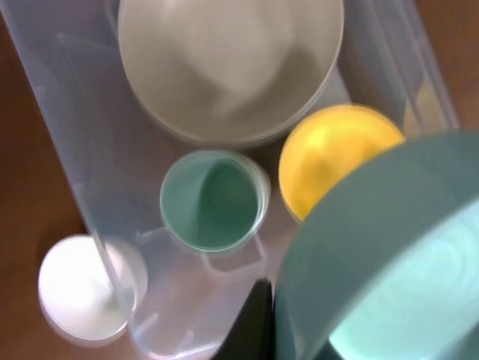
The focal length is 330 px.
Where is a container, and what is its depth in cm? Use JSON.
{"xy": [118, 151], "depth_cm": 38.3}
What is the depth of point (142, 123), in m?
0.376
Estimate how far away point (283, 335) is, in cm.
6.7
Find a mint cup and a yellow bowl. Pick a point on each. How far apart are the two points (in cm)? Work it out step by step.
Mint cup: pixel (216, 188), depth ≈ 32.0 cm
Yellow bowl: pixel (346, 133), depth ≈ 31.9 cm
Difference in the image plane ≈ 13.9 cm
Depth difference = 32.0 - 31.9 = 0.1 cm
Straight-line distance = √(difference in the image plane² + depth difference²) = √(13.9² + 0.1²) = 13.9 cm
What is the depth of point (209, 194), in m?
0.314
